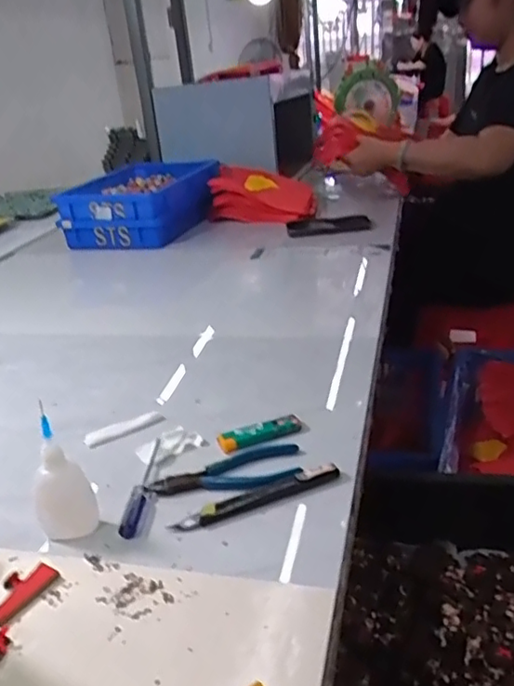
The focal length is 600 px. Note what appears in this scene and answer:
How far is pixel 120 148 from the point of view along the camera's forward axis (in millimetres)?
2046

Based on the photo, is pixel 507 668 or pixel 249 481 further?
pixel 507 668

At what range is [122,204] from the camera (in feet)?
3.897

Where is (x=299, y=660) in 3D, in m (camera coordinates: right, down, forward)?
(0.025, 0.187, 0.351)

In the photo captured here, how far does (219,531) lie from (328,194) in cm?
174.3

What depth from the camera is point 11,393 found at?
706 millimetres

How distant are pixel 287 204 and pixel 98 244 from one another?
0.402 metres

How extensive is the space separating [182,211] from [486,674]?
0.960 m

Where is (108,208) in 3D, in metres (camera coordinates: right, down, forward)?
(-0.293, -0.265, 1.194)

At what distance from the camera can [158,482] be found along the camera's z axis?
0.507 m

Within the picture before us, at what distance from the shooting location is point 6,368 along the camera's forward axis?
2.499 feet

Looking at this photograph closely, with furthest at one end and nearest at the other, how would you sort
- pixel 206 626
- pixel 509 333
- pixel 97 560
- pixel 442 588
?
pixel 509 333 → pixel 442 588 → pixel 97 560 → pixel 206 626

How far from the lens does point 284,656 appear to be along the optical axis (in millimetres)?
355

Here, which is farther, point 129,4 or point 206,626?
point 129,4

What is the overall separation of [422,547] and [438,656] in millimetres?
189

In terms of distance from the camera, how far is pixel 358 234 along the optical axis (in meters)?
1.136

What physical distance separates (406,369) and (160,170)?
2.451 feet

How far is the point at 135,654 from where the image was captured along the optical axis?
364 millimetres

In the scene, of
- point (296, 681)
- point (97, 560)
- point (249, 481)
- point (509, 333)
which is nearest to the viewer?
point (296, 681)

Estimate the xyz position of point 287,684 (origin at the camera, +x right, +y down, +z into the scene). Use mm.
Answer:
(17, 194, 338)

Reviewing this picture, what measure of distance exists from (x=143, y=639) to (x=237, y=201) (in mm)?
1059

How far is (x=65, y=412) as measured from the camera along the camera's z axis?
0.645 m

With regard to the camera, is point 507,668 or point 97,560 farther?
point 507,668
